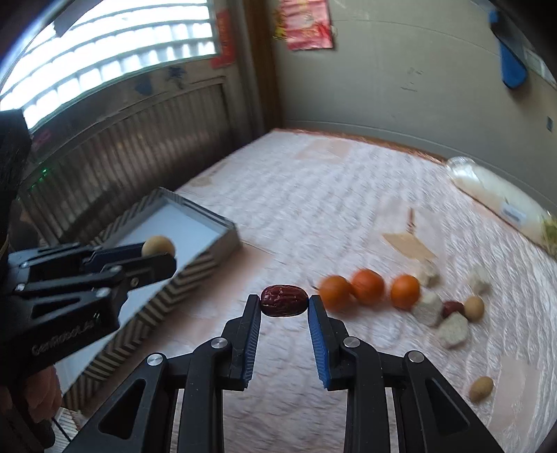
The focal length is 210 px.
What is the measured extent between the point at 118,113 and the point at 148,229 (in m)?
0.289

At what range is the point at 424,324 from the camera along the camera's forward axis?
0.530 feet

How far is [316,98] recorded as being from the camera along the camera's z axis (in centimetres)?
62.4

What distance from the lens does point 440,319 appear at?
15.9 cm

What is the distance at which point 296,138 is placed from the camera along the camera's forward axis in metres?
0.527

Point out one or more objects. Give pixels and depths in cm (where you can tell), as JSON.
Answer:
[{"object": "longan", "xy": [474, 307]}, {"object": "wooden slatted wall", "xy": [104, 150]}, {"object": "box", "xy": [200, 268], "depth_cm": 21.7}, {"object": "dark red date", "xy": [284, 306], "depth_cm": 11.5}]

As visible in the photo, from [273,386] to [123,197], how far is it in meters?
0.495

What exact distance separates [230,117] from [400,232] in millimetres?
616

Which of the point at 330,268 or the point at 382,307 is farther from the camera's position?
the point at 330,268

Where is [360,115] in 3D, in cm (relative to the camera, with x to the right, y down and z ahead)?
(27.4, -44.7, 59.2)

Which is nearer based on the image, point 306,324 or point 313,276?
point 306,324

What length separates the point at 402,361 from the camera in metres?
0.064

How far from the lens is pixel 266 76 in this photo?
1.923ft

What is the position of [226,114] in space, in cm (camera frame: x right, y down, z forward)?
(-16.9, -42.7, 57.5)

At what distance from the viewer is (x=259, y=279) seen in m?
0.226

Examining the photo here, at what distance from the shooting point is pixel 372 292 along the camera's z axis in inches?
6.83

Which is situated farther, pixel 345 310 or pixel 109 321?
pixel 345 310

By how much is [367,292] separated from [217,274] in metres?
0.161
